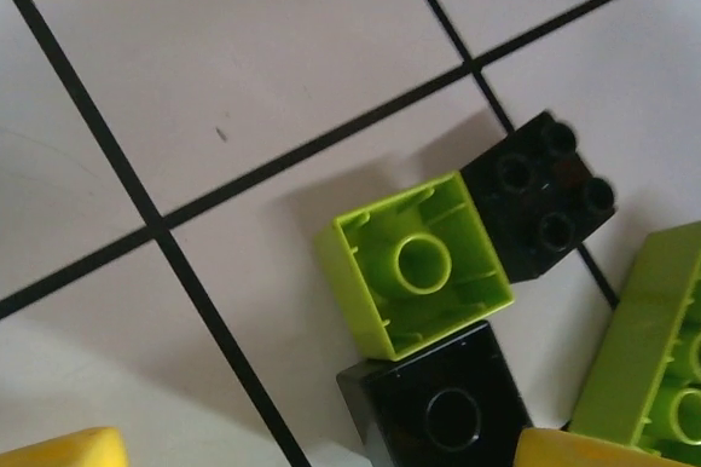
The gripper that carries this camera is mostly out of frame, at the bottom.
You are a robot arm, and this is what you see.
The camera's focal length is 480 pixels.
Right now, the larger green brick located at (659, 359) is 8.3 cm from the gripper tips.
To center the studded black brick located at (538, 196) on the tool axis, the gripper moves 5.2 cm to the right and 3.9 cm up.
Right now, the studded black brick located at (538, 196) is 7.7 cm from the gripper tips.
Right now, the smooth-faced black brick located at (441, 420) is 2.7 cm from the gripper tips.
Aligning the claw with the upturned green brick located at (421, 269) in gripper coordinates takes 2.4 cm to the right and 2.4 cm up.
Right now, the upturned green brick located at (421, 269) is 4.7 cm from the gripper tips.
